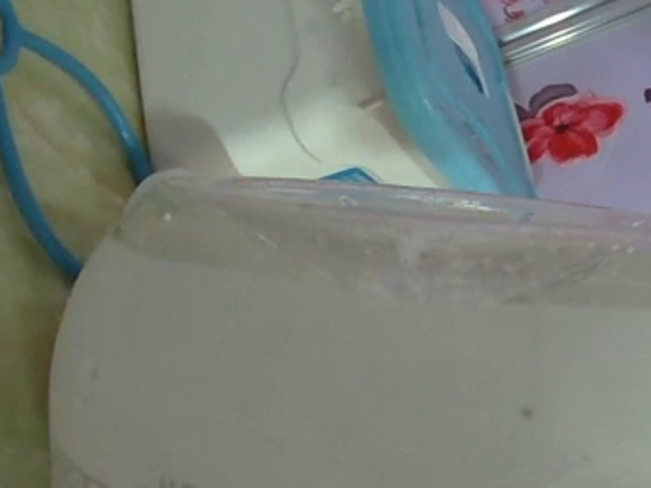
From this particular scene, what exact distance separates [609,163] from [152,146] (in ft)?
1.494

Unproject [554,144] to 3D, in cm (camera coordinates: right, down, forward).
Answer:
(22.9, -9.9, 75.2)

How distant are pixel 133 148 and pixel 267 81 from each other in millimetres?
90

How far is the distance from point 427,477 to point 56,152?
38.5 centimetres

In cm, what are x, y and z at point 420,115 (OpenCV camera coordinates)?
(4.8, -6.3, 38.3)

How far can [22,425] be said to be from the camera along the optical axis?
32.3 centimetres

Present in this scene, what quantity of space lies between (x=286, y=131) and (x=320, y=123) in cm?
2.2

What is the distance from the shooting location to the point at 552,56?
0.773 metres

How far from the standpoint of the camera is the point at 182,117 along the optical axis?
459 millimetres

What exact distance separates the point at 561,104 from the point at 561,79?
0.026m

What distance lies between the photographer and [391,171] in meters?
0.451

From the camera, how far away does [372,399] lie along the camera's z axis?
0.056 meters

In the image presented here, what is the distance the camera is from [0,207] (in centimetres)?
35.8

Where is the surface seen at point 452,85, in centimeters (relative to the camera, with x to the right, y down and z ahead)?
(7.8, -9.5, 46.3)

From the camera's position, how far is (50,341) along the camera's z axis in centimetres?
35.6

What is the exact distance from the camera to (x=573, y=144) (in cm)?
74.3

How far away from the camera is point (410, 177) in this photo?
1.498 feet

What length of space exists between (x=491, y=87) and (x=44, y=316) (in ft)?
1.299
